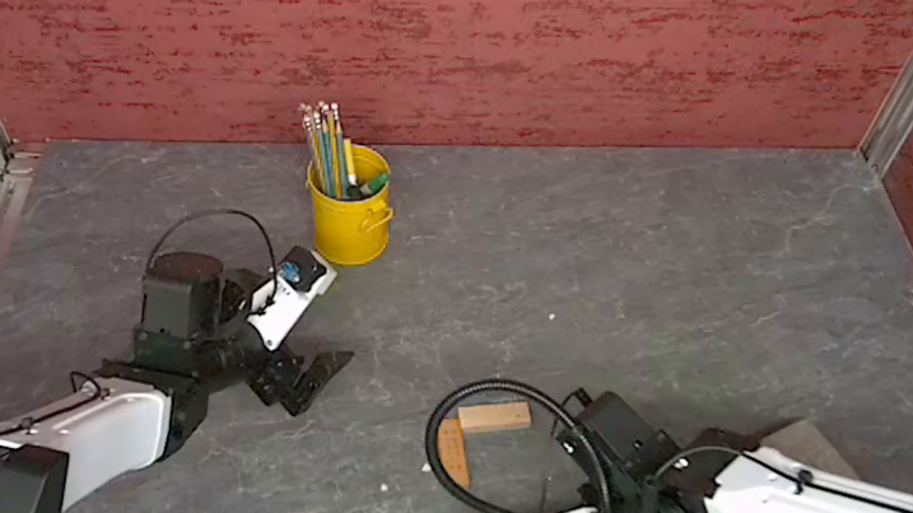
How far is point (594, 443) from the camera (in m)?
0.732
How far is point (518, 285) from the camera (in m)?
1.099
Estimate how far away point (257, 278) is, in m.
0.896
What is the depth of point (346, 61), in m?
1.156
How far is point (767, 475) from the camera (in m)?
0.605
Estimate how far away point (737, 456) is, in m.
0.636
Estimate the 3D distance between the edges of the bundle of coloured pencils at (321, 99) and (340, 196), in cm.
11.2
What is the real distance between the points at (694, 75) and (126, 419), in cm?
84.4
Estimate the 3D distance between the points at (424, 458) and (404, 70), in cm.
57.6
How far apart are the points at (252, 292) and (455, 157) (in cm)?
47.4
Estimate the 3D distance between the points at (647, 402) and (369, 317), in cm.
32.5
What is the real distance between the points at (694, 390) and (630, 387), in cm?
7.0
